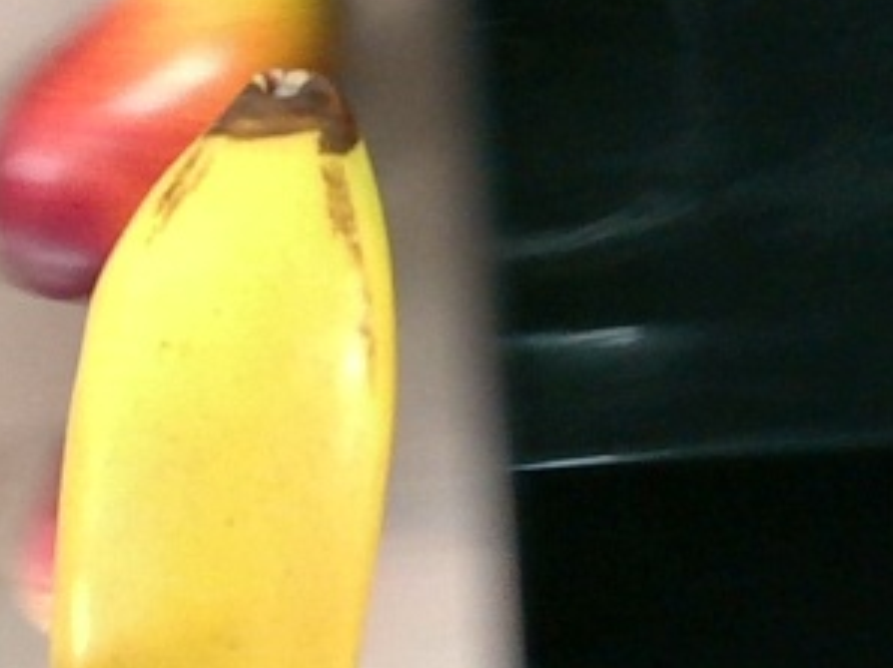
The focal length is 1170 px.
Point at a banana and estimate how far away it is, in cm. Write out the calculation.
Position in the image: (232, 414)
Opposite edges: (59, 524), (372, 558)
Span in the image = sqrt((372 - 59)^2 + (558 - 524)^2) = 315 px
Actual span: about 3.3 cm
Depth = focal length * actual span / span in the image = 1170 * 3.3 / 315 = 12.3 cm
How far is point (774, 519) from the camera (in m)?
0.374
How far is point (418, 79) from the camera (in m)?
0.340
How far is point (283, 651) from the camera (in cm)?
12.0
